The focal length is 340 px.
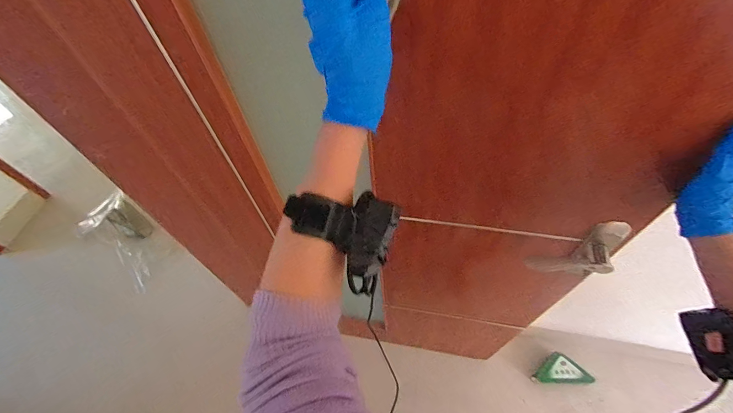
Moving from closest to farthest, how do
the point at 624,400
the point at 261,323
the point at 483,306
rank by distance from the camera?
1. the point at 261,323
2. the point at 483,306
3. the point at 624,400

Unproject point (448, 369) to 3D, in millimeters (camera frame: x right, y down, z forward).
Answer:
(357, 709, 1472)

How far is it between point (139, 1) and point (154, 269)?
2003 millimetres

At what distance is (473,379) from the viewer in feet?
4.732

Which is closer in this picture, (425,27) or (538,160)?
(425,27)

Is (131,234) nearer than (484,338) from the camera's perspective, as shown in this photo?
No

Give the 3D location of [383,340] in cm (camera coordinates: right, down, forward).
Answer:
(7.5, 59.7, 150.6)

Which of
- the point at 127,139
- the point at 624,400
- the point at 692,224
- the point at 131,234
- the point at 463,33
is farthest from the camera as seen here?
the point at 131,234

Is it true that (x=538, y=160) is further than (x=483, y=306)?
No

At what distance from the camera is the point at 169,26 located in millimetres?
386

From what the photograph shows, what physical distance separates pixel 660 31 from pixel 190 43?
1.613ft

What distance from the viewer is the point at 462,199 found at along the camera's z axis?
0.552 m

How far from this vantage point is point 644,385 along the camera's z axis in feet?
4.221

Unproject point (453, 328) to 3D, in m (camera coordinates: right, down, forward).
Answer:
(0.385, 0.541, 1.494)

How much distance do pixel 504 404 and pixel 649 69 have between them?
1.438m

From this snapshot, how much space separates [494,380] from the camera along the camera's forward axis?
141.8cm

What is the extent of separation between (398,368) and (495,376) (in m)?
0.411

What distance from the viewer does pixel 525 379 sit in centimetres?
140.1

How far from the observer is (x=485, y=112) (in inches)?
16.17

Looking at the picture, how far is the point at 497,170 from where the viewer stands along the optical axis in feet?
1.614

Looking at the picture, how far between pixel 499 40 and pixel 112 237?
2261mm

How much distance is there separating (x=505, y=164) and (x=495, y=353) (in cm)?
122.7

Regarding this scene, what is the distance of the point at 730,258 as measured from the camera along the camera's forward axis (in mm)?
395
